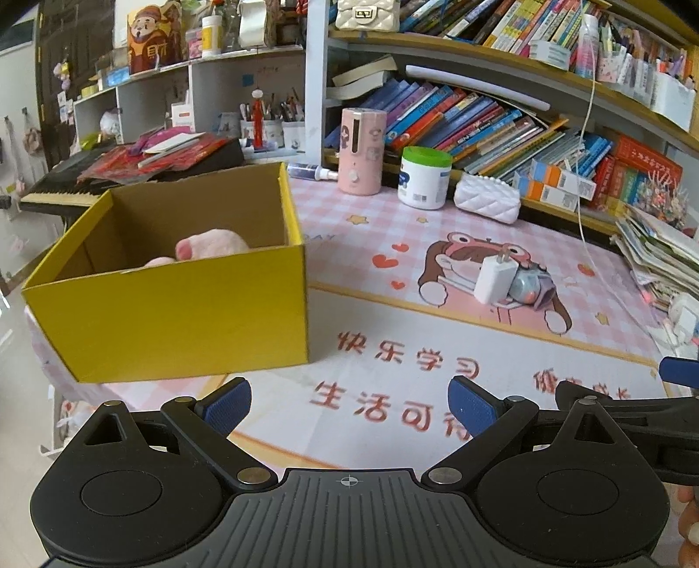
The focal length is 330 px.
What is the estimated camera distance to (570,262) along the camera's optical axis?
0.48 metres

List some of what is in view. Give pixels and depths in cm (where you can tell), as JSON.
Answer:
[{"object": "pink plush toy", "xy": [209, 249]}, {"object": "yellow box", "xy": [174, 306], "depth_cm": 21.0}]

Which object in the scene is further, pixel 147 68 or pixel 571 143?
pixel 147 68

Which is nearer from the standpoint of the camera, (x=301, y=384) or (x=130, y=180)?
(x=301, y=384)

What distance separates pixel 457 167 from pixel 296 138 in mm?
453

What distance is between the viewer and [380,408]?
0.837ft

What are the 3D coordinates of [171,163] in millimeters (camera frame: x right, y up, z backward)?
(-403, 310, -601)

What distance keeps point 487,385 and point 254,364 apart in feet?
0.69

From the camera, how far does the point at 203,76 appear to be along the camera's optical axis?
2.332 feet

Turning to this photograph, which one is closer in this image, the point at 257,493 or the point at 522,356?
the point at 257,493

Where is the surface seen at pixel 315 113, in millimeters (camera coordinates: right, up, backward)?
(-76, 398, -606)

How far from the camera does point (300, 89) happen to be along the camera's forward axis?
0.84 m

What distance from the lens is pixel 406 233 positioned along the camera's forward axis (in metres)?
0.49

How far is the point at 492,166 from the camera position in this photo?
62.3 centimetres

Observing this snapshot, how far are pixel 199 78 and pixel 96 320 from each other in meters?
0.86

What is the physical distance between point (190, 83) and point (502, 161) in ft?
2.79

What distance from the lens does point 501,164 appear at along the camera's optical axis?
0.62 m

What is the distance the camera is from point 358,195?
23.82 inches
